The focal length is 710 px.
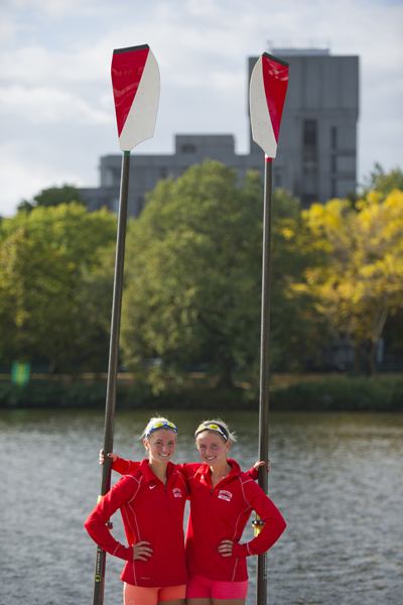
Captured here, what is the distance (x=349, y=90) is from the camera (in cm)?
7850

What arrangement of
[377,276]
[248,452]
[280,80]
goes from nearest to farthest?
1. [280,80]
2. [248,452]
3. [377,276]

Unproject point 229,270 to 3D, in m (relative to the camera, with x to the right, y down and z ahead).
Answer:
(1.40, -1.61, 36.22)

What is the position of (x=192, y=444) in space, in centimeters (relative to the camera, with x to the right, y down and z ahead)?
(-32, 528, 2662)

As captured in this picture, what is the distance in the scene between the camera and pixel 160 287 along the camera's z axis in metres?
34.8

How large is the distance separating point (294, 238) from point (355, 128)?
44.1 m

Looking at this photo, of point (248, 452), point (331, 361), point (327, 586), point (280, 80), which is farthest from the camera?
point (331, 361)

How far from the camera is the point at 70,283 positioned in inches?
1756

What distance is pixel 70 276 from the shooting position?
4491cm

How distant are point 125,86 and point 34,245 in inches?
1537

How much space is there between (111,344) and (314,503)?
43.1 ft

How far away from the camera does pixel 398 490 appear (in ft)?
62.1

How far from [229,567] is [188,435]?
949 inches

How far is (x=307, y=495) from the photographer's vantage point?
722 inches

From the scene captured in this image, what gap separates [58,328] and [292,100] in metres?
47.7

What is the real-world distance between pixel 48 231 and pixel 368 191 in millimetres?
34709

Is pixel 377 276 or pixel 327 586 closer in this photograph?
pixel 327 586

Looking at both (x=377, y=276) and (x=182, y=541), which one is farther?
(x=377, y=276)

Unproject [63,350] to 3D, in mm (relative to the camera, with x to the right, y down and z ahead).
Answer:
(-7900, 2749, 41031)

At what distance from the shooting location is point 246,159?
78.5 m

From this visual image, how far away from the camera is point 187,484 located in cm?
487

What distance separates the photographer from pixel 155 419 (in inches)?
190

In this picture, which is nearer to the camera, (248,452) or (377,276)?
(248,452)
